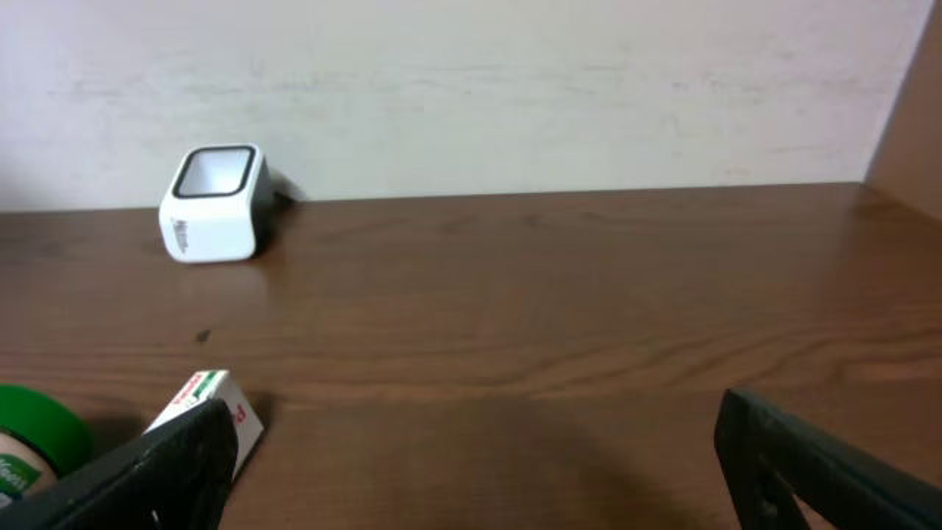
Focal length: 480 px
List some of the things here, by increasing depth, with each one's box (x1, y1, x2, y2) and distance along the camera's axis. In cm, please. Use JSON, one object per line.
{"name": "green-capped bottle", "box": [0, 384, 93, 509], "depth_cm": 23.9}
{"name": "white cube device", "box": [159, 144, 274, 264], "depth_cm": 45.9}

